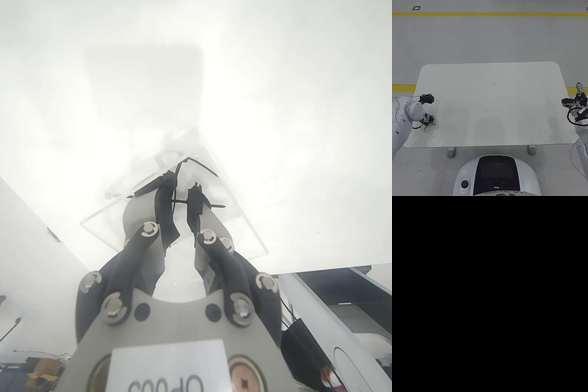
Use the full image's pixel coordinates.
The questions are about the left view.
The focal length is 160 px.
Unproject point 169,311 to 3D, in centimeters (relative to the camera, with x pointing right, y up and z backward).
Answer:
(-1.0, -4.3, -6.1)

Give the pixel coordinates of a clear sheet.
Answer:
(107, 228)

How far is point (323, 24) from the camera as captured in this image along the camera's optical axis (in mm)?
89

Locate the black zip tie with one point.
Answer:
(216, 205)

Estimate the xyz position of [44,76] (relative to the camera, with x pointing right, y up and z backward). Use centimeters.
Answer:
(-9.1, 7.2, -9.0)

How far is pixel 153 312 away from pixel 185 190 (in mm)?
93

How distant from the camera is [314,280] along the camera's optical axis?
647 millimetres

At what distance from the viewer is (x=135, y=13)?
0.080m

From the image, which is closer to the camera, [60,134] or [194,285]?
[60,134]

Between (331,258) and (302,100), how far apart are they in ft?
0.584

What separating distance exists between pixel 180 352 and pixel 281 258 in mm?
177

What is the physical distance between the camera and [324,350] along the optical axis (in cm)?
47.4

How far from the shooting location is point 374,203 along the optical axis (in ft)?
0.517

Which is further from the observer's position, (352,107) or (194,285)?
(194,285)

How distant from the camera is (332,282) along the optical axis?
2.117ft

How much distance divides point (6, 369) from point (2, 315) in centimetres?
248.8

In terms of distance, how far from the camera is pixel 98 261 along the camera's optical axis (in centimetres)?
19.0

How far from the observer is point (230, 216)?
0.522ft

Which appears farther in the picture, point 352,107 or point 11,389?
point 11,389
